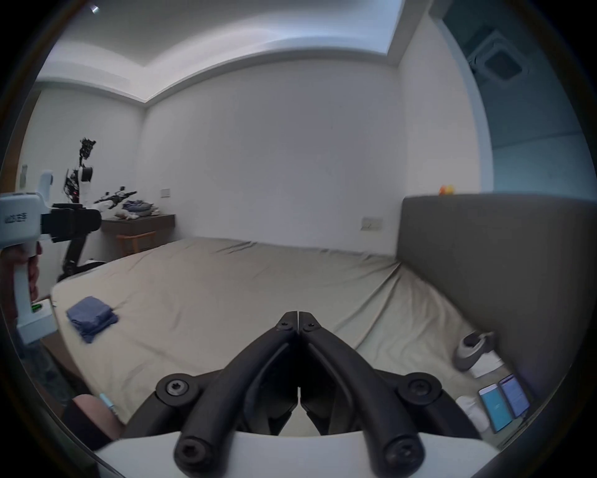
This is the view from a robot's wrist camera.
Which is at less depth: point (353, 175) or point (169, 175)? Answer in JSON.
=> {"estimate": "point (353, 175)"}
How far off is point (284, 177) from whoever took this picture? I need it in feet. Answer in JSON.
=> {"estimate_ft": 4.6}
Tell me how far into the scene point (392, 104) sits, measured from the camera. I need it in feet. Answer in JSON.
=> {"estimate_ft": 3.7}
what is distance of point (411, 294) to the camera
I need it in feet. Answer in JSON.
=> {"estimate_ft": 2.3}
